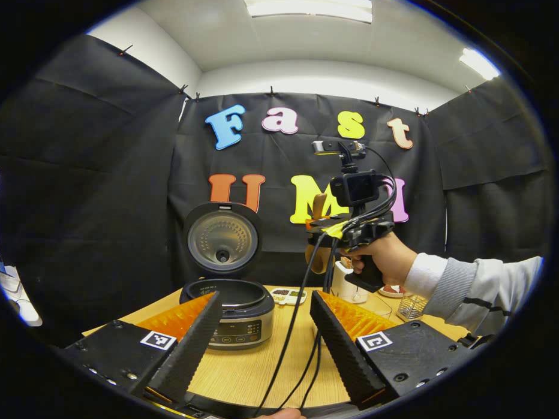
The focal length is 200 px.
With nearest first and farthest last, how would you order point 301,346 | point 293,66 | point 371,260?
point 371,260, point 301,346, point 293,66

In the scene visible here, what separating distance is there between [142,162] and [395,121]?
61.67 inches

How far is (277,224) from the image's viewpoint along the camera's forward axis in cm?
97.7

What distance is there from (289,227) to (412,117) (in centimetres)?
124.3

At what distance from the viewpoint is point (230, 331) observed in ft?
0.94

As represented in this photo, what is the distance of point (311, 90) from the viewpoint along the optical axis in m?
1.10

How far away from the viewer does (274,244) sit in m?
0.96

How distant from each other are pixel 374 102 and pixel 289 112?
0.63m

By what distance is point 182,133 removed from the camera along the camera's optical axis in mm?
1058

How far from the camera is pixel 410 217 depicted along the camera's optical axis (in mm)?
887

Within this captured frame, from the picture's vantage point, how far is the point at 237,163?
1.05 m

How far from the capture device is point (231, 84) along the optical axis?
3.901 ft

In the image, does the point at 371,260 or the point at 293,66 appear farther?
the point at 293,66

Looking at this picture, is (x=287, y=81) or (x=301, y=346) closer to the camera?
(x=301, y=346)

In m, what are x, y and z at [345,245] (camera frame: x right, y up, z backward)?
(0.079, -0.049, -0.216)

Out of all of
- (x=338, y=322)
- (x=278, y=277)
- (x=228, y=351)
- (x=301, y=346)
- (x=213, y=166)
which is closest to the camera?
(x=338, y=322)

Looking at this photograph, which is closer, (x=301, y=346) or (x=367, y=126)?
(x=301, y=346)

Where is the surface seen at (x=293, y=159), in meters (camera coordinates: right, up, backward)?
(0.080, 0.315, -1.034)

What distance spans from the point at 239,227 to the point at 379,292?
694 millimetres

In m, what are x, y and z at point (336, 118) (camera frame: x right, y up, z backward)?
(0.359, 0.637, -1.031)

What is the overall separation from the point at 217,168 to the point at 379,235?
1.01m

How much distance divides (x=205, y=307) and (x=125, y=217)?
914 mm

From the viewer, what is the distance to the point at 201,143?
3.531 feet
